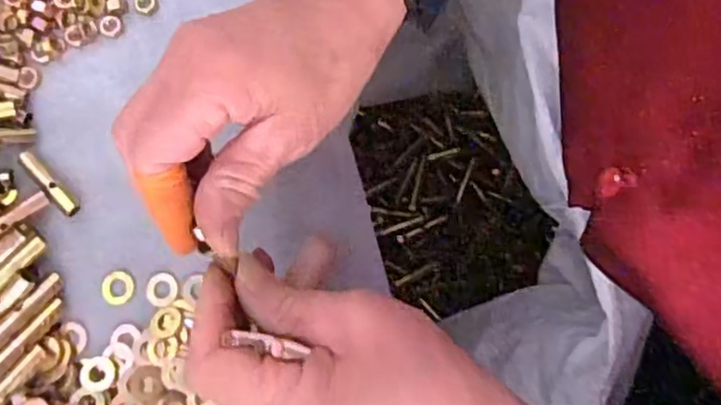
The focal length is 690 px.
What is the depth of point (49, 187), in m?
0.359
